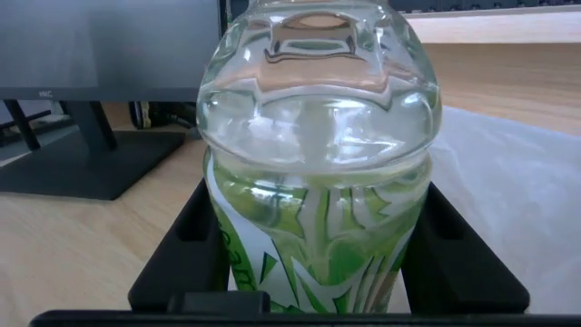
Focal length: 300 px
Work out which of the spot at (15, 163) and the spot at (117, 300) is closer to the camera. The spot at (117, 300)
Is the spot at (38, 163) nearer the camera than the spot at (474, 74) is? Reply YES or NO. NO
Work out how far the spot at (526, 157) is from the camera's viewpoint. About 13.7 cm
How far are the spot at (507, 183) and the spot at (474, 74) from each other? About 21.9 cm
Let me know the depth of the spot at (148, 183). About 38.6 cm
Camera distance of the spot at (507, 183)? About 14.7 cm
